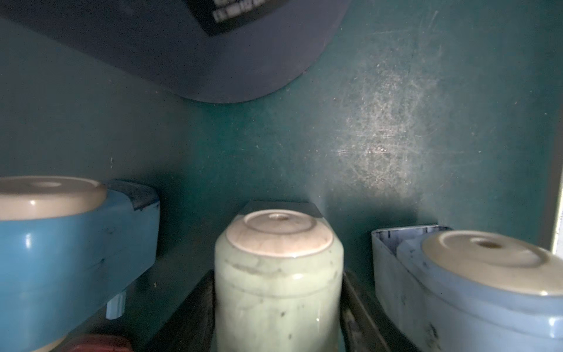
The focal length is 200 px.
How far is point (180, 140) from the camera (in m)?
0.153
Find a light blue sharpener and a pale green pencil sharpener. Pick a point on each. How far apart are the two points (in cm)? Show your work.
Light blue sharpener: pixel (472, 289), depth: about 7.3 cm
Pale green pencil sharpener: pixel (278, 273), depth: about 6.4 cm
Gap across the image: about 7.2 cm
Depth gap = 7.3 - 6.4 = 0.9 cm
Straight-line distance = sqrt(gap across the image^2 + depth gap^2) = sqrt(7.2^2 + 0.9^2) = 7.3 cm
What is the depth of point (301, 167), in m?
0.150
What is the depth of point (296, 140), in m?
0.149
